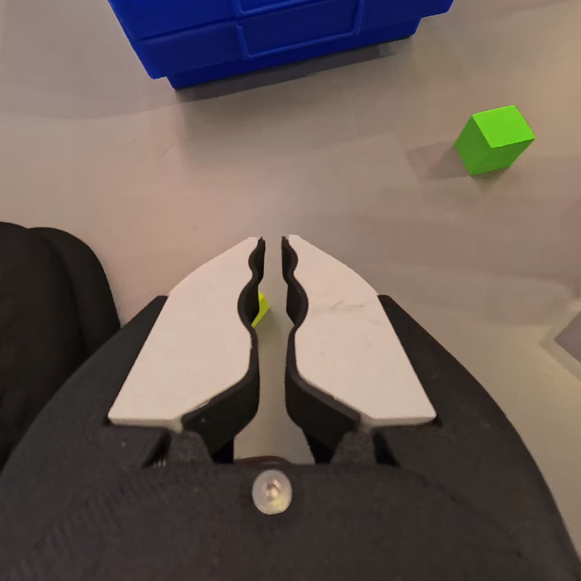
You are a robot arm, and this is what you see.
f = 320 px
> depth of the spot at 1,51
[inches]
9.7 in
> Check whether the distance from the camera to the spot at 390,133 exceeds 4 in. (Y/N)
Y
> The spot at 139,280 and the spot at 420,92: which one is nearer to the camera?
the spot at 139,280
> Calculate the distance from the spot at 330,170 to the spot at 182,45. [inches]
4.6 in
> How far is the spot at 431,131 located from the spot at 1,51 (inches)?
14.0 in
